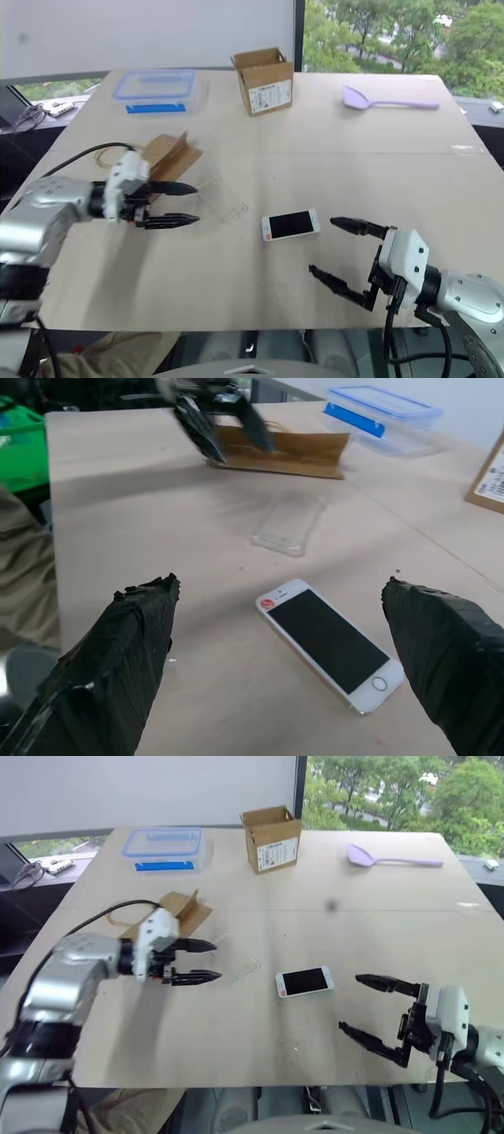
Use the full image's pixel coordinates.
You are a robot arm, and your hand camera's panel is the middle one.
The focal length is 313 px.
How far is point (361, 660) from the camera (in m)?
0.225
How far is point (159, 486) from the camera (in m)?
0.394
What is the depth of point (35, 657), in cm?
32.5
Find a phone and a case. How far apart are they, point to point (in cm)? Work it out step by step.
Phone: at (327, 641), depth ≈ 23.6 cm
Case: at (289, 521), depth ≈ 34.8 cm
Difference in the image plane ≈ 10.8 cm
Depth difference = 34.8 - 23.6 = 11.2 cm
Straight-line distance = √(difference in the image plane² + depth difference²) = √(10.8² + 11.2²) = 15.6 cm
